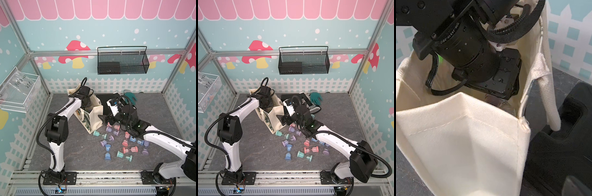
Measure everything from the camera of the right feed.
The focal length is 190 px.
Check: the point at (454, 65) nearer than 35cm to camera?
yes
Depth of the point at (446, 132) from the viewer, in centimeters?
Depth: 18cm.
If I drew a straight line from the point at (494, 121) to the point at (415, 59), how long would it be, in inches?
It's about 5in.
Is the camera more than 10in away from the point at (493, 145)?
no
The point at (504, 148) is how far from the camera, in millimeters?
The point at (504, 148) sits about 175mm away.
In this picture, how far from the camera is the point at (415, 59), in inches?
Estimated at 8in.
